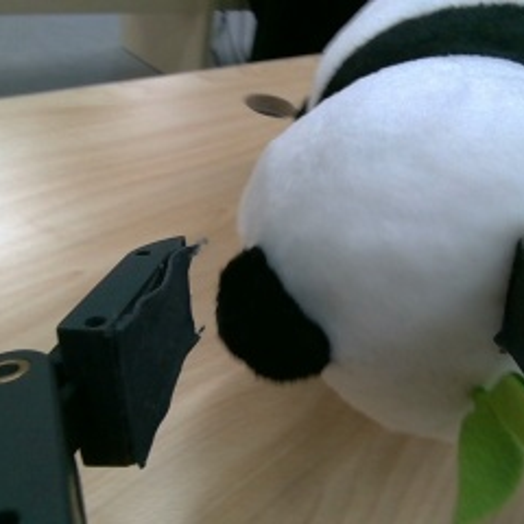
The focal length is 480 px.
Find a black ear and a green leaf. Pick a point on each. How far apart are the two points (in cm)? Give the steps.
Black ear: at (269, 322), depth ≈ 13.8 cm
Green leaf: at (505, 437), depth ≈ 12.6 cm
Gap across the image ≈ 7.0 cm
Depth gap = 13.8 − 12.6 = 1.2 cm
Straight-line distance = √(gap across the image² + depth gap²) = √(7.0² + 1.2²) = 7.1 cm
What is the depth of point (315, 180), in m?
0.13
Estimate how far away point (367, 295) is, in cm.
12.6
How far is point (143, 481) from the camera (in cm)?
16.8
